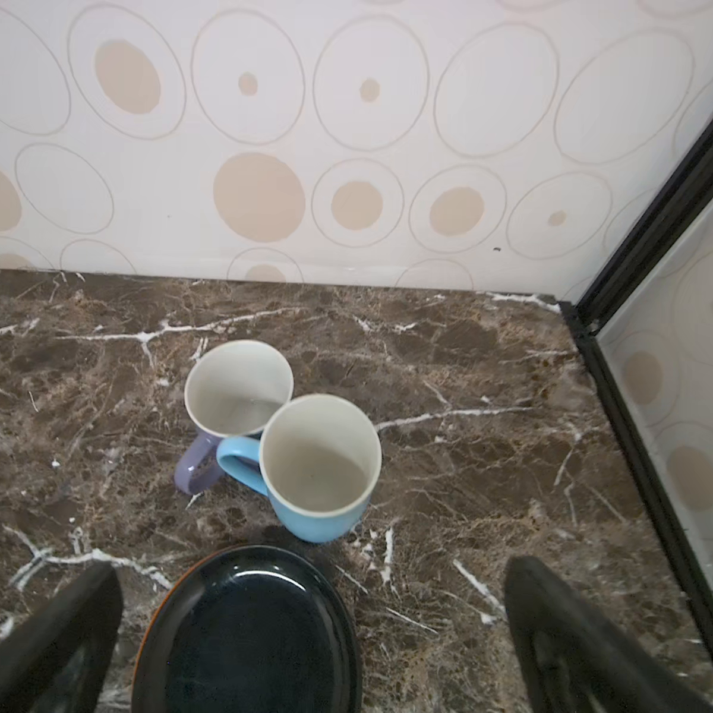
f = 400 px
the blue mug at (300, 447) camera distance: 32.5 centimetres
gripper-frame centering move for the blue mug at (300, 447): 0.8 centimetres left, 12.2 centimetres down
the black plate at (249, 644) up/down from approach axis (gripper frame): 21.6 centimetres down
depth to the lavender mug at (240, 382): 37.2 centimetres
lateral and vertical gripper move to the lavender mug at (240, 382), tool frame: 6.5 centimetres left, 10.2 centimetres down
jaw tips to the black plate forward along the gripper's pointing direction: 10.6 centimetres
